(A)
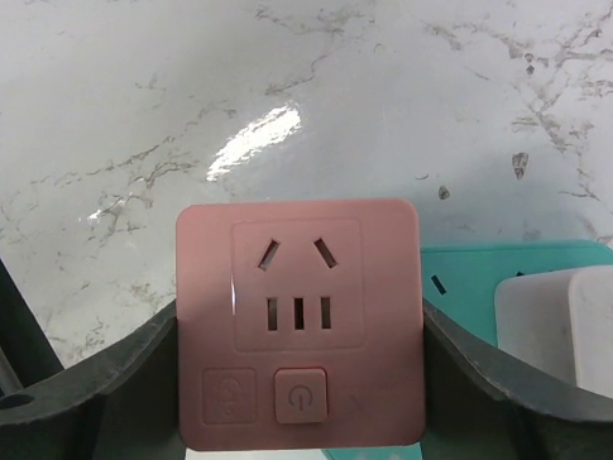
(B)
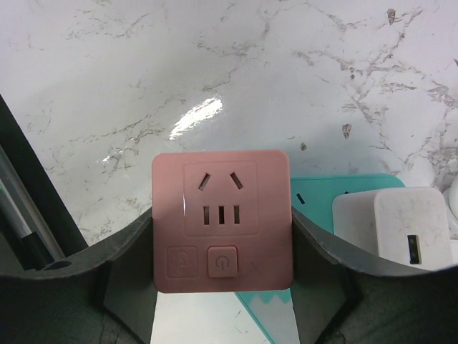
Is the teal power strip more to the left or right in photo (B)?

Right

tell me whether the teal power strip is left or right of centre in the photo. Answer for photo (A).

Right

